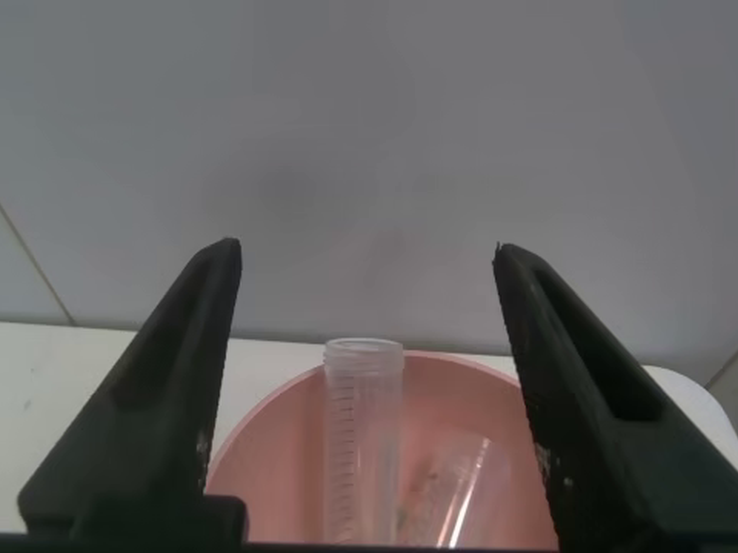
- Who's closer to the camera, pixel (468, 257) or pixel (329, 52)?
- Closer: pixel (329, 52)
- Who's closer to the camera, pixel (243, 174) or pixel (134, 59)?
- Closer: pixel (134, 59)
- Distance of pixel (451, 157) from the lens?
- It's roughly 21.3 cm from the lens.
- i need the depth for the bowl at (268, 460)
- Close to 19.3 cm.
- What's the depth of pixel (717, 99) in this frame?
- It's 19.3 cm away.
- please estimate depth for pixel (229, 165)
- Roughly 21.9 cm.
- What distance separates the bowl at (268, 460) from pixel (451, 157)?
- Looks like 14.4 cm.
